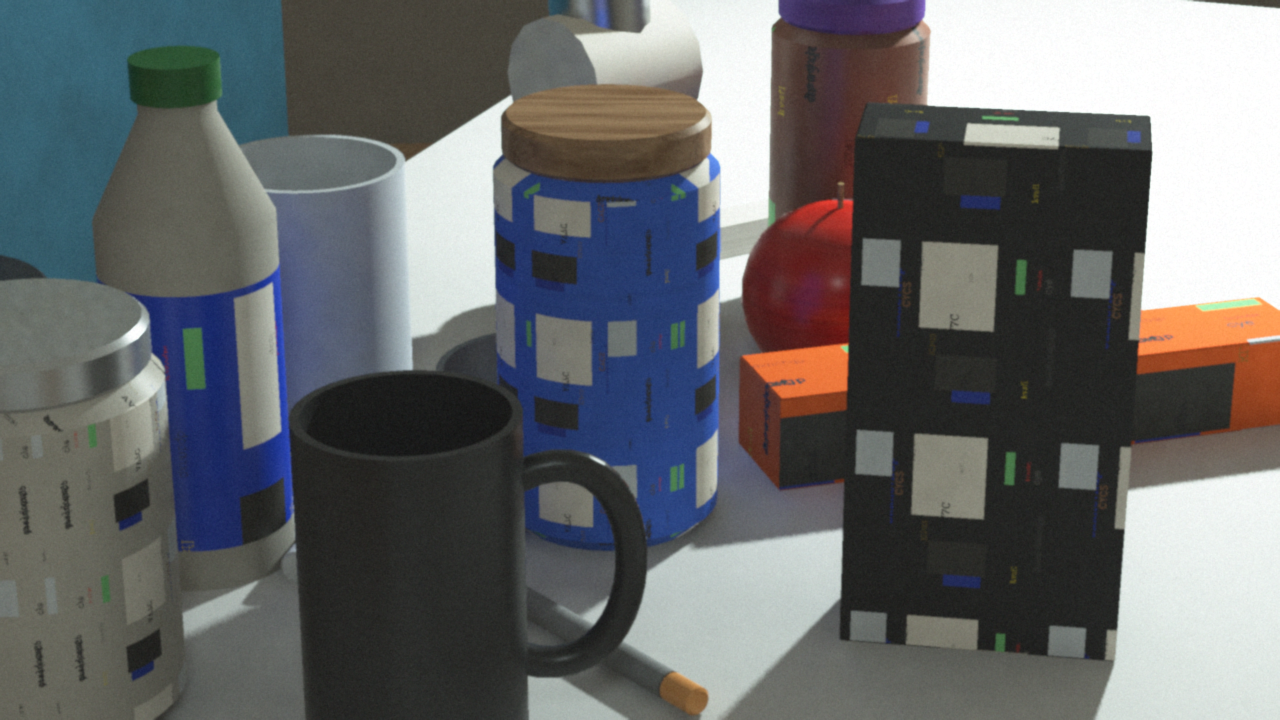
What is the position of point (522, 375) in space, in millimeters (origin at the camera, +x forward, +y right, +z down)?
(895, -41, 5)

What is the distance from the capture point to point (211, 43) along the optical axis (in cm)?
183.4

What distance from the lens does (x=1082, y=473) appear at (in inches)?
32.01

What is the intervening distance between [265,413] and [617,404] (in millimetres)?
120

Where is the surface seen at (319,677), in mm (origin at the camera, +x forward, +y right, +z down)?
(756, -94, 93)

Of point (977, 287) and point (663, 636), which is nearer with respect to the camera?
point (977, 287)

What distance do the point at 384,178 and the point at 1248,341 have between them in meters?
0.34

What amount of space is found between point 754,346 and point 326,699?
38.3cm

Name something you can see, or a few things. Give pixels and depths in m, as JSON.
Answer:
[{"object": "mug", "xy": [434, 549], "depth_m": 0.729}, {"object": "bottle", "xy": [205, 314], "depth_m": 0.848}]

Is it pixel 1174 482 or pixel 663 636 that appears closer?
pixel 663 636

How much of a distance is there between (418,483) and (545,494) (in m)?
0.19

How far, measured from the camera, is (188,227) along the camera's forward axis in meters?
0.84

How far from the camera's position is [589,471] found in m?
0.76

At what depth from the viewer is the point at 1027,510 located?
82.1 centimetres

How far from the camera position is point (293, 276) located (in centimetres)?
94.3

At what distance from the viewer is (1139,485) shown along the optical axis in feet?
3.16

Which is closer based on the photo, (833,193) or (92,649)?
(92,649)

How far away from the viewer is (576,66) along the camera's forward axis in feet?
3.48
